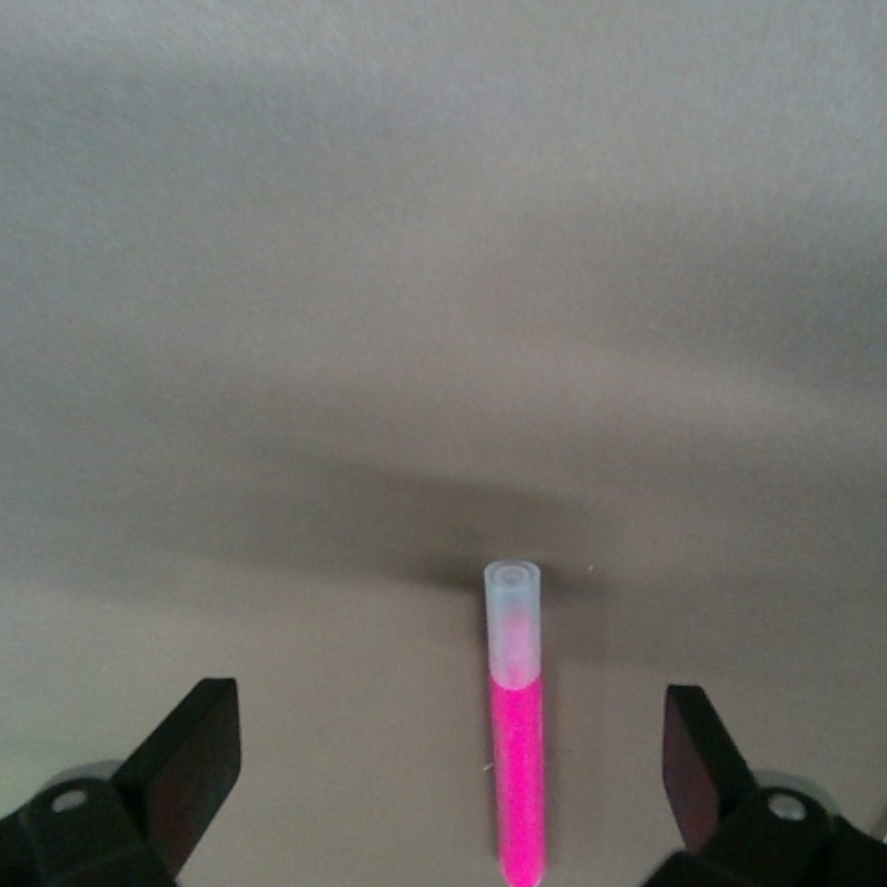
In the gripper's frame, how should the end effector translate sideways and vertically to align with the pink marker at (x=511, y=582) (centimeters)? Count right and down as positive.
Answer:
(1.4, -2.4)
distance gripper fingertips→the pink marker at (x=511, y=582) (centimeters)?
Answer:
4.8
